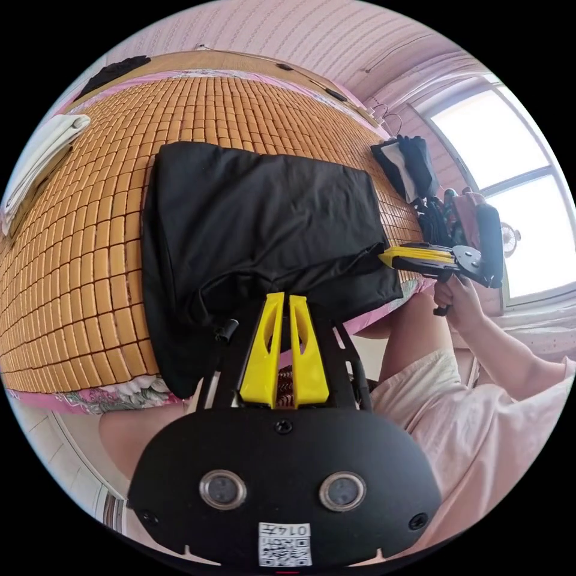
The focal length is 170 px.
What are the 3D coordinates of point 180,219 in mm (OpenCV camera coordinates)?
(-133, -90, 167)

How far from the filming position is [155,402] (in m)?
0.154

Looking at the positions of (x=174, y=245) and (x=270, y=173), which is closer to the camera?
(x=174, y=245)

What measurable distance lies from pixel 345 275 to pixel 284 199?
162mm

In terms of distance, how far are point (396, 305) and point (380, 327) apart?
16.5cm

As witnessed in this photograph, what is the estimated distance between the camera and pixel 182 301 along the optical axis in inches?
6.67

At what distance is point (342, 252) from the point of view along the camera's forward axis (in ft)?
0.928

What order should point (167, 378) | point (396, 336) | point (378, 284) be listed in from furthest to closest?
point (396, 336) > point (378, 284) > point (167, 378)

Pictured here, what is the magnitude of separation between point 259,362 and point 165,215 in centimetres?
20.3

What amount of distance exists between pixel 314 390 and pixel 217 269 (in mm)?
176

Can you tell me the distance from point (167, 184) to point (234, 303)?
0.601 ft

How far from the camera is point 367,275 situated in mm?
309

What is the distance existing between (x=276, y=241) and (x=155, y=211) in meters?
0.169

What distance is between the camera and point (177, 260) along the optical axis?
0.165 meters

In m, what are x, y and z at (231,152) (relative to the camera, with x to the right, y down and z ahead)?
(-0.093, -0.225, 0.203)

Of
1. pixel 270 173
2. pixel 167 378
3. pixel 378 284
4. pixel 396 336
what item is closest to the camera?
pixel 167 378

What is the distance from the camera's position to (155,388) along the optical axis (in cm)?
14.7

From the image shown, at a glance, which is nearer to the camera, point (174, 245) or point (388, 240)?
point (174, 245)

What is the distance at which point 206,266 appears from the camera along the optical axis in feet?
0.605

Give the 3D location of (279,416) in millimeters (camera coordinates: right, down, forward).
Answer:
(-4, 41, 48)

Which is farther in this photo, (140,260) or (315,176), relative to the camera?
(315,176)

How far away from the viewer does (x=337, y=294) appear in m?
0.268

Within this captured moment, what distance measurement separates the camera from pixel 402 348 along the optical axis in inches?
14.86
